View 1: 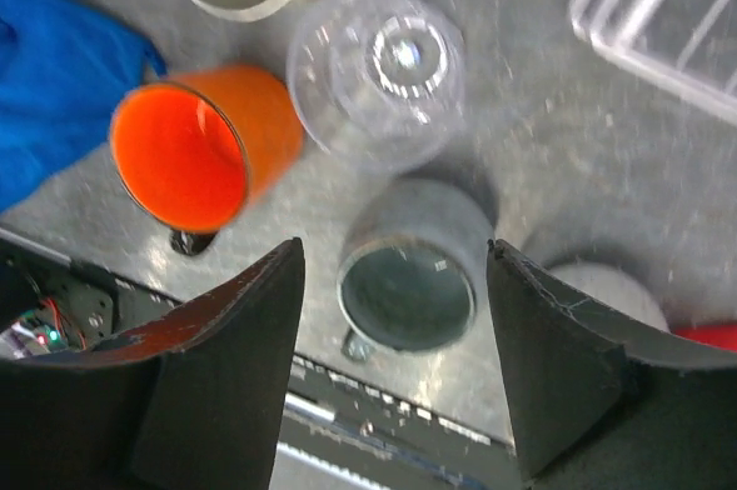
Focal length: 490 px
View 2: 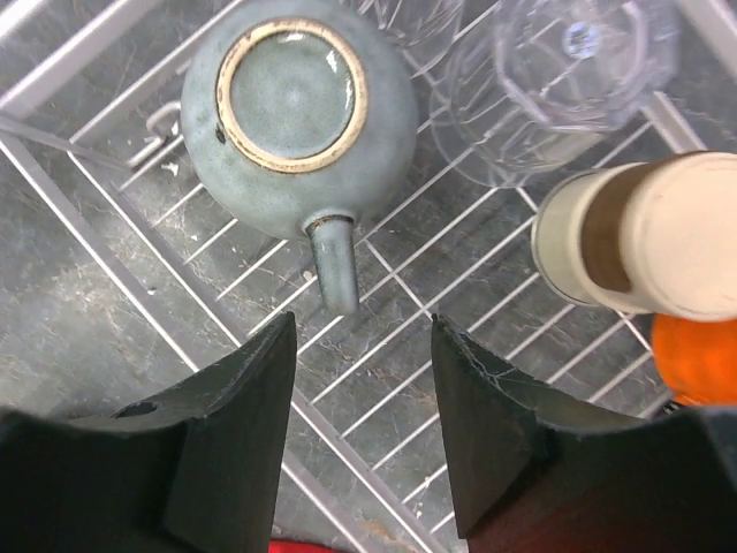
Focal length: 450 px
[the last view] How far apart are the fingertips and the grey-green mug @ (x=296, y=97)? 8.4 centimeters.
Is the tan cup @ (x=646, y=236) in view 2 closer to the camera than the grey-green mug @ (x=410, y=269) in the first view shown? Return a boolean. True
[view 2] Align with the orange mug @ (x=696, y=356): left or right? Right.
